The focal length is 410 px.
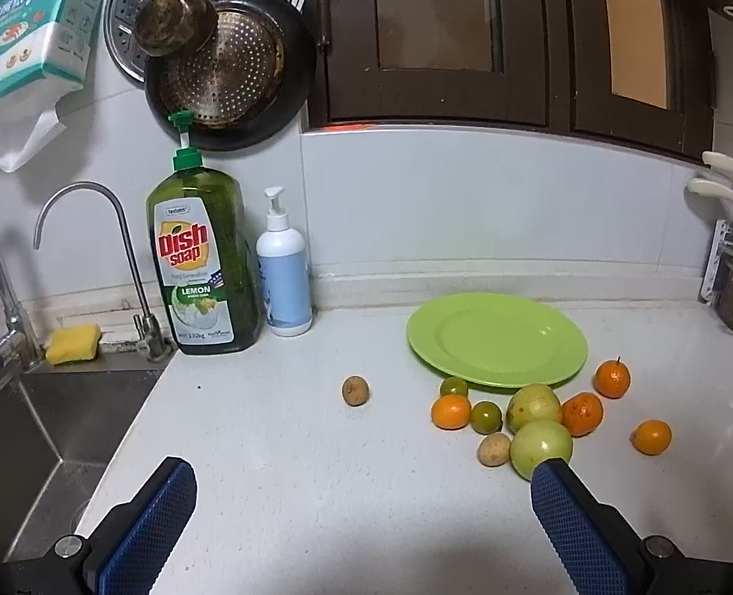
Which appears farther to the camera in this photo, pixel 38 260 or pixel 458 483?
pixel 38 260

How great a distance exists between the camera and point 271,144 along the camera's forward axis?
503 mm

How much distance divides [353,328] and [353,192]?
0.598ft

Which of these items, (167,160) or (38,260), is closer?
(167,160)

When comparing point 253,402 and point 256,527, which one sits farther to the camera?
point 253,402

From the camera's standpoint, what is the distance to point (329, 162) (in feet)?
1.701

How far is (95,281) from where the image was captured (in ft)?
1.857

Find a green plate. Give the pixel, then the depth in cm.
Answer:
(497,340), 47.9 cm

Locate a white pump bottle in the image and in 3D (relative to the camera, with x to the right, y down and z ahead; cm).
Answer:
(284, 278), at (-9.8, -2.4, 48.0)

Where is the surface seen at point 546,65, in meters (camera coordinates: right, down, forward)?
(0.281, -0.377, 0.522)

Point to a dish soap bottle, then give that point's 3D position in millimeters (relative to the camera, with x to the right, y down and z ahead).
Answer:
(204,268), at (-183, -36, 433)

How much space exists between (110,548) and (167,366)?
17.78 inches

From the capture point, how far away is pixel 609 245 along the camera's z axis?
1.876 feet

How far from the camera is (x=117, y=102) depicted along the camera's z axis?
1.488ft

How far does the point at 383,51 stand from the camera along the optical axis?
52.5 cm

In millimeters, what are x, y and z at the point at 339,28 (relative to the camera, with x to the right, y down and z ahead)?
(-38, -398, 499)

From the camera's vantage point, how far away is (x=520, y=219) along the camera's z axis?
556mm

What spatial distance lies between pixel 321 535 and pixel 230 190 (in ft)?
1.194

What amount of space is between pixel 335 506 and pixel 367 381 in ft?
0.542

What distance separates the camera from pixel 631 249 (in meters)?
0.574
